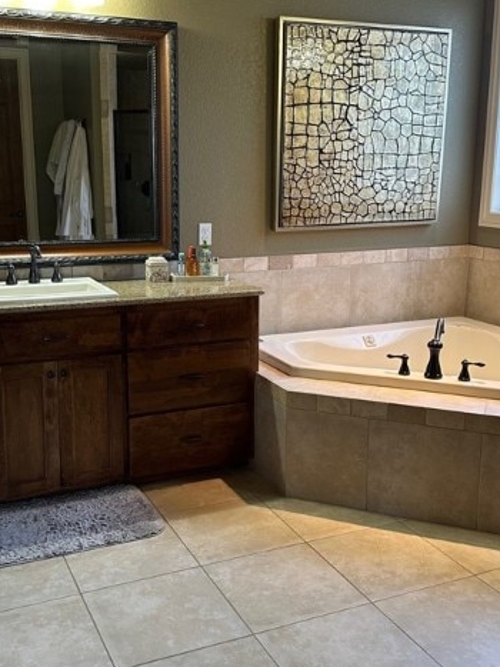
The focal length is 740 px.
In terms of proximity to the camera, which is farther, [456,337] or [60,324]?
[456,337]

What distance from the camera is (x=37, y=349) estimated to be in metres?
2.88

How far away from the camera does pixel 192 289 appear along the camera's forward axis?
10.6ft

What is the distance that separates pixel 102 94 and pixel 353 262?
1569mm

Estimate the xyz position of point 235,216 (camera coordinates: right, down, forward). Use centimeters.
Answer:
(-8, -59, 367)

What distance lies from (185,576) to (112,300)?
3.59ft

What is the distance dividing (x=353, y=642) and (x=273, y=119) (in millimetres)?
2438

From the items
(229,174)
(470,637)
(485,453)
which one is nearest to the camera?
(470,637)

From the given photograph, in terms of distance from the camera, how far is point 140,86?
3333 millimetres

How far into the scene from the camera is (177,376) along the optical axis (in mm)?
3168

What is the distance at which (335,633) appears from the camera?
2254 millimetres

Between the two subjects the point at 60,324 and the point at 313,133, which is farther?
the point at 313,133

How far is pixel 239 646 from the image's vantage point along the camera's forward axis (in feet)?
7.17

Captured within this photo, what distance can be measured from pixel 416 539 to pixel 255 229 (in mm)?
1690

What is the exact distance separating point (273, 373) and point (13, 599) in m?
1.43

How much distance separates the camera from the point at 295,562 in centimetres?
265

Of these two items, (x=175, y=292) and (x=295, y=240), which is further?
(x=295, y=240)

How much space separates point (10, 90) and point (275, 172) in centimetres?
130

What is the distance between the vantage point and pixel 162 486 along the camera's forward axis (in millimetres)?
3245

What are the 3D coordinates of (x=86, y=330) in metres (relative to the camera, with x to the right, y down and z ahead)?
(-0.66, -0.01, 2.95)

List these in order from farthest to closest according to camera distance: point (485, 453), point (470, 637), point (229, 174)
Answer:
point (229, 174)
point (485, 453)
point (470, 637)

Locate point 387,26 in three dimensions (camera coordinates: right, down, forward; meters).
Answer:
(0.71, -1.58, 3.76)

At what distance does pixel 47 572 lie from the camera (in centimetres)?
256
